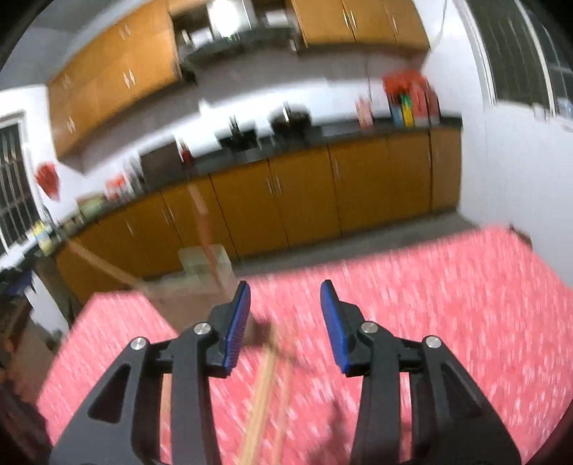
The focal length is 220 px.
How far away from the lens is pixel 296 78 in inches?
59.24

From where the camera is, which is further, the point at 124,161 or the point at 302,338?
the point at 124,161

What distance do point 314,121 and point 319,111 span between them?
0.100 metres

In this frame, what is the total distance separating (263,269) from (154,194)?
0.936 meters

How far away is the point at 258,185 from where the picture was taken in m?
1.343

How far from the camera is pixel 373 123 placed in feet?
5.329

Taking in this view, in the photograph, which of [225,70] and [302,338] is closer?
[302,338]

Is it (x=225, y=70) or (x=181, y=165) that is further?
(x=181, y=165)

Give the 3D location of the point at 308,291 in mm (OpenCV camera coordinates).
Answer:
(41, 106, 390)

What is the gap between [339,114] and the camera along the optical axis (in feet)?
5.456

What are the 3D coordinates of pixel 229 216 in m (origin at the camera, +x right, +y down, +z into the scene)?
(-0.370, -0.113, 1.426)

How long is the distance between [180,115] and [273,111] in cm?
81.7

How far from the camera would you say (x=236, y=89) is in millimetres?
1520

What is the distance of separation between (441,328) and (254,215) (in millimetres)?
1297

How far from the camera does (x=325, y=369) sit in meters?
0.248

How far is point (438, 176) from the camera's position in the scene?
1.366 meters

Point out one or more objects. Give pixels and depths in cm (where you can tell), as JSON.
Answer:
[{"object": "tablecloth", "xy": [448, 304], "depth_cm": 27.3}, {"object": "holder", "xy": [201, 272]}]

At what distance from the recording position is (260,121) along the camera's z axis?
1661 mm
